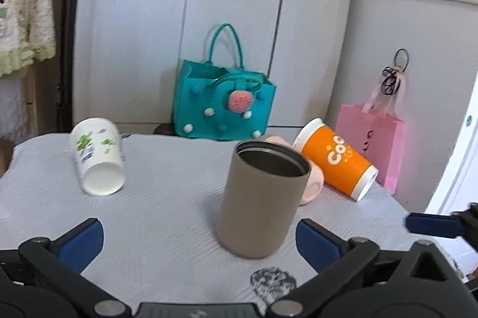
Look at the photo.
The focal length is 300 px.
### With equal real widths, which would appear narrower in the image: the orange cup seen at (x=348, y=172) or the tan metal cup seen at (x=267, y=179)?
the orange cup

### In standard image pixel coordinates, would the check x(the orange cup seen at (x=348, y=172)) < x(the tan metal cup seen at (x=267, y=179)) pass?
no

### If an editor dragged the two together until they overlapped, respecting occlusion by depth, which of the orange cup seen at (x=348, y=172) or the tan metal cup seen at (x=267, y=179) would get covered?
the orange cup

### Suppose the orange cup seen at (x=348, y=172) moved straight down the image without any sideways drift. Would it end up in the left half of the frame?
no

